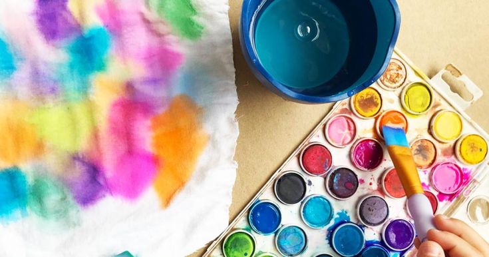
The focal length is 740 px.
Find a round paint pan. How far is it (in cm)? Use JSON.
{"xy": [315, 159], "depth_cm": 52.1}
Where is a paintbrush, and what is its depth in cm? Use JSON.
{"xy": [408, 180], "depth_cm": 50.8}
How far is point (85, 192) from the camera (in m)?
0.494
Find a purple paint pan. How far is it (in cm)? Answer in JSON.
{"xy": [398, 234], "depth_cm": 52.3}
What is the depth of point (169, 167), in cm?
50.6
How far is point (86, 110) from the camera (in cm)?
50.2
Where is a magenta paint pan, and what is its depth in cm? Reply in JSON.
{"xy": [366, 154], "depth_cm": 52.7}
